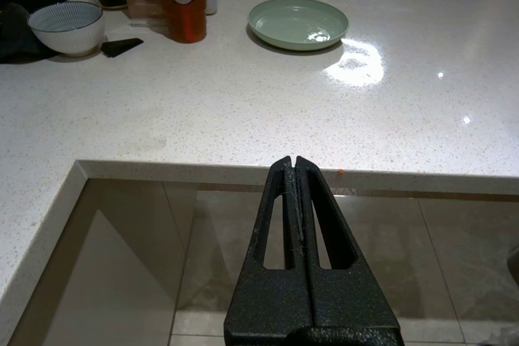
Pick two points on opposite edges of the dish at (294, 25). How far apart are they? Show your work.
Real size ≈ 19.7 cm
Endpoints: (249, 25), (348, 25)
Size in pixels = 348 - 249 = 99 px
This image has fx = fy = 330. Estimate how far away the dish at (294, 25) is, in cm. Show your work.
Depth = focal length * real size / size in pixels = 330 * 19.7 / 99 = 65.7 cm
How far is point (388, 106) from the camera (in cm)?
52.1
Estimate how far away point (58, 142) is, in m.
0.433
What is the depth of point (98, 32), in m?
0.552
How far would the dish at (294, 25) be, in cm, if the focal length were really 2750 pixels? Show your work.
Depth = focal length * real size / size in pixels = 2750 * 19.7 / 99 = 547.2 cm
